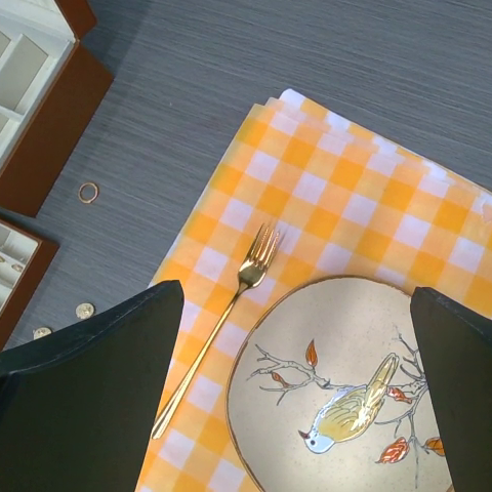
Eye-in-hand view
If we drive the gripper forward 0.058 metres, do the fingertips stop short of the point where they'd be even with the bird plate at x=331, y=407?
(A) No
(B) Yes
A
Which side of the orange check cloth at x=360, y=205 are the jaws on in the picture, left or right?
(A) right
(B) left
B
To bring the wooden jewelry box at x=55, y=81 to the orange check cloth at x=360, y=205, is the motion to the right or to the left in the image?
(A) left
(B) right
B
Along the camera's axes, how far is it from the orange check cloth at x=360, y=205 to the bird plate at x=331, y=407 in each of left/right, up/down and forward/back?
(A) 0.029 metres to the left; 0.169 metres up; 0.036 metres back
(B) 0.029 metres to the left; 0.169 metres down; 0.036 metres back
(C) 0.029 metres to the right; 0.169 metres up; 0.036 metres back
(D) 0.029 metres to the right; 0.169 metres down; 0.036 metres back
B
